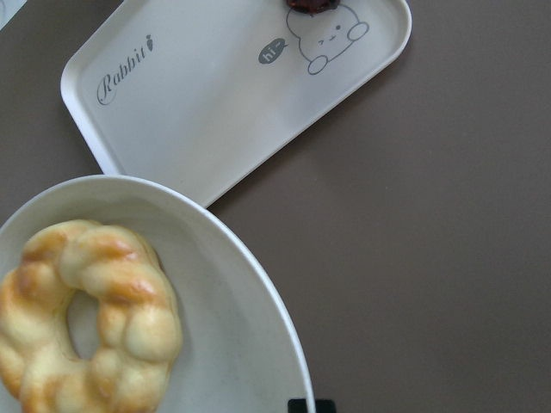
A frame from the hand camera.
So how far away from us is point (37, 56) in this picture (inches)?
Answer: 17.9 inches.
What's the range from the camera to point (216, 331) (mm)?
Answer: 183 millimeters.
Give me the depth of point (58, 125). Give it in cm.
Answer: 44.1 centimeters.
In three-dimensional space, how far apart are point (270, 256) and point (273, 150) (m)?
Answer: 0.094 meters.
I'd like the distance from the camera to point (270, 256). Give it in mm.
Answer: 352 millimeters.
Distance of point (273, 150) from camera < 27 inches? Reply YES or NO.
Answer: YES.
